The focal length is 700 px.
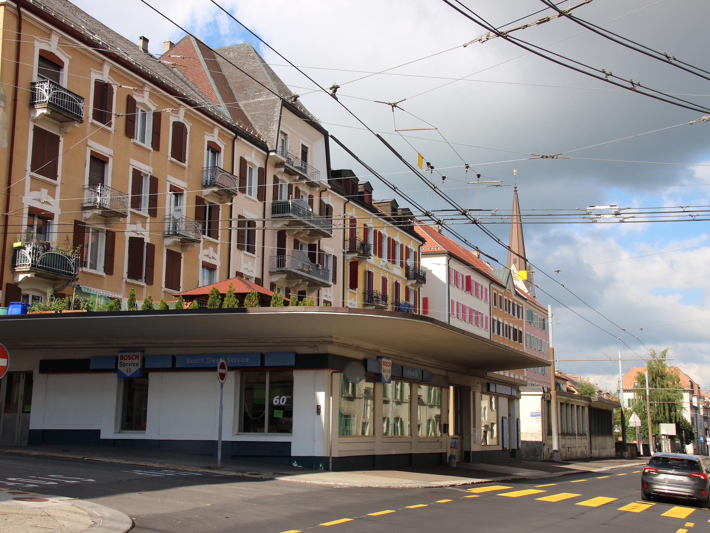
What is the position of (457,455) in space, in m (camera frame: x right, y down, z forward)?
(4.36, 8.07, 30.10)

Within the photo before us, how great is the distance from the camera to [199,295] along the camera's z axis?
2178 cm

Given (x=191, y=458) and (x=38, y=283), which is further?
(x=38, y=283)

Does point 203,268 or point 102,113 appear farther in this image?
point 203,268

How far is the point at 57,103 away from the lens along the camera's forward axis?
83.8 feet

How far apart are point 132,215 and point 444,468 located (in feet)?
53.2

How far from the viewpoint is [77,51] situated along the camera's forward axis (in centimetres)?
2712

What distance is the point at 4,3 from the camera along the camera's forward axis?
24475 millimetres

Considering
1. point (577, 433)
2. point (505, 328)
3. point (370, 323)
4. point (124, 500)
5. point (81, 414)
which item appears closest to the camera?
point (124, 500)

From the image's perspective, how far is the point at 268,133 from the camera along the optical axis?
127 ft

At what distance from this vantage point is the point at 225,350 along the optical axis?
21.2 meters

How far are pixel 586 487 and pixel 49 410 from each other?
1781cm

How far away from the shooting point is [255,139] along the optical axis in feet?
122

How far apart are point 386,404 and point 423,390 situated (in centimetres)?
342

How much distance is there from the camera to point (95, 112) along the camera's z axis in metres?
27.9

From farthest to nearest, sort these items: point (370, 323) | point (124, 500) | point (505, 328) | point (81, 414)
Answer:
point (505, 328) > point (81, 414) > point (370, 323) > point (124, 500)

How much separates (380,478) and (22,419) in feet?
40.9

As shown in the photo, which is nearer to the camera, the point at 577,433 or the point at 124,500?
the point at 124,500

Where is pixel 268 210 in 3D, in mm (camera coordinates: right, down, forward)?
(-4740, -3083, 38668)

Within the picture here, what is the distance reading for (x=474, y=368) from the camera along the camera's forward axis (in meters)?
32.5

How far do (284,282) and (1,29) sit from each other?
63.7ft

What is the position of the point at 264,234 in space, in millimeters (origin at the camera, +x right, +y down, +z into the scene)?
(-4960, -1735, 38385)

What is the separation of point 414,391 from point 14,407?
14.1 meters
